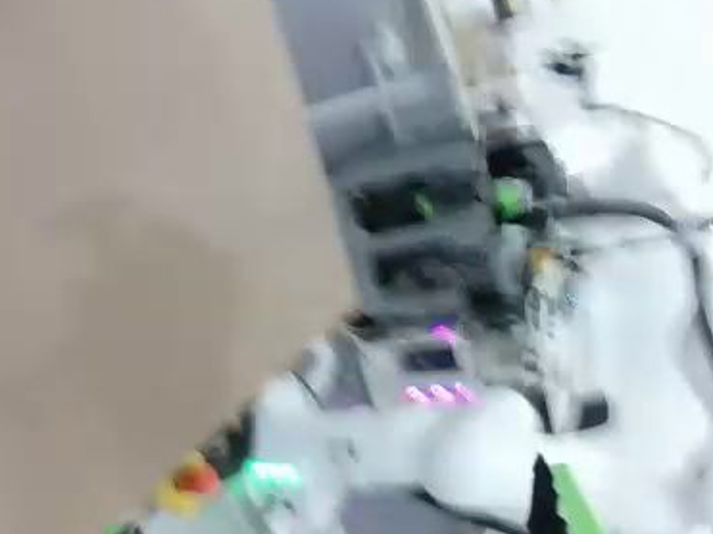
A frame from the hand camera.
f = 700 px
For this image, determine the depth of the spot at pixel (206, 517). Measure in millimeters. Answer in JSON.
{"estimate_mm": 875}
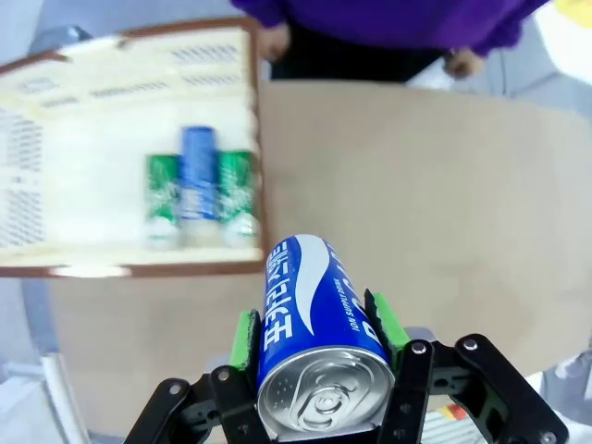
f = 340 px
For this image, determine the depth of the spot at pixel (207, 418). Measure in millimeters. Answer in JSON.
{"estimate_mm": 98}
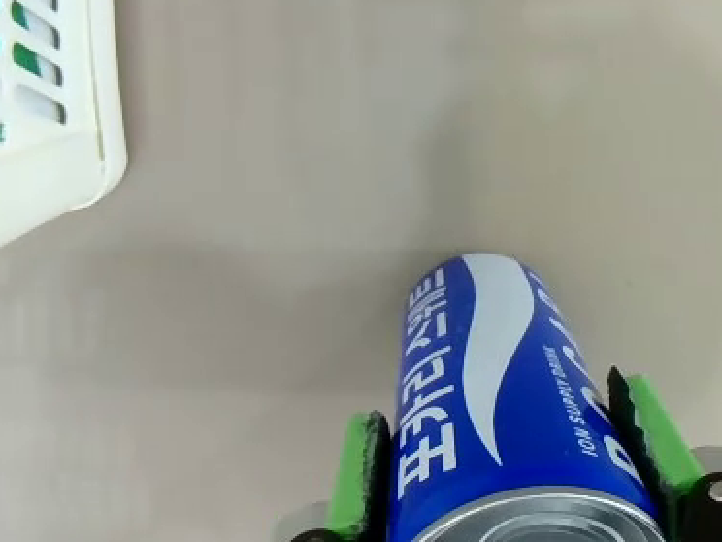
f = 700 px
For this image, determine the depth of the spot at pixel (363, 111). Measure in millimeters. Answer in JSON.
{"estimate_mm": 215}
